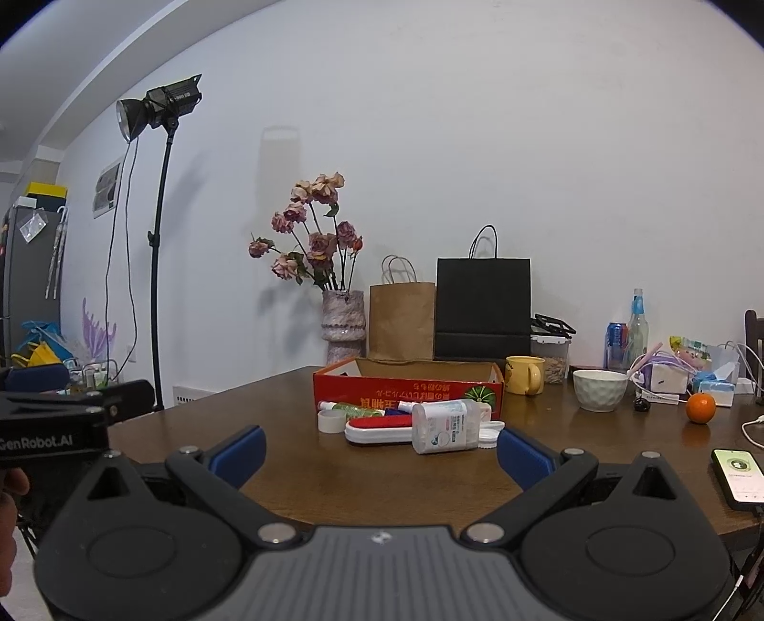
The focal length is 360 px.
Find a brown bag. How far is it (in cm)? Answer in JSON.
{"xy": [401, 309], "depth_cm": 102.1}
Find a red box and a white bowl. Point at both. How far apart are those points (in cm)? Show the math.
Red box: at (364, 382), depth ≈ 60.8 cm
White bowl: at (600, 391), depth ≈ 57.2 cm
Gap in the image plane ≈ 43.9 cm
Depth gap = 60.8 - 57.2 = 3.6 cm
Straight-line distance = sqrt(gap in the image plane^2 + depth gap^2) = sqrt(43.9^2 + 3.6^2) = 44.0 cm
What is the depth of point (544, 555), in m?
0.05
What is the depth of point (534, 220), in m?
0.93
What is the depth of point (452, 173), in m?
0.99
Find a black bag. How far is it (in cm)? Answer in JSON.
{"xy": [481, 296], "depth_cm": 90.0}
